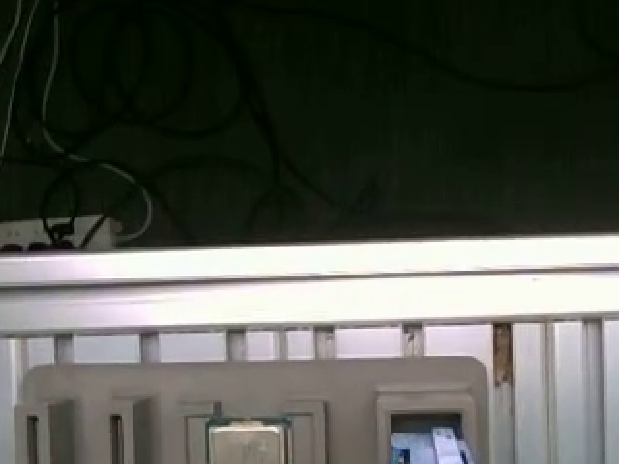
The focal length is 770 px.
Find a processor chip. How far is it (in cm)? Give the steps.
Pixel: (246, 453)
Endpoints: (209, 461), (287, 461)
Apparent size = 287 - 209 = 78 px
Physical size ~ 3.3 cm
Distance = focal length * physical size / apparent size = 770 * 3.3 / 78 = 32.6 cm
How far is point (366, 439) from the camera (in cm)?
33.5
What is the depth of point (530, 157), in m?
1.154
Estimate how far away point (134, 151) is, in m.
1.179
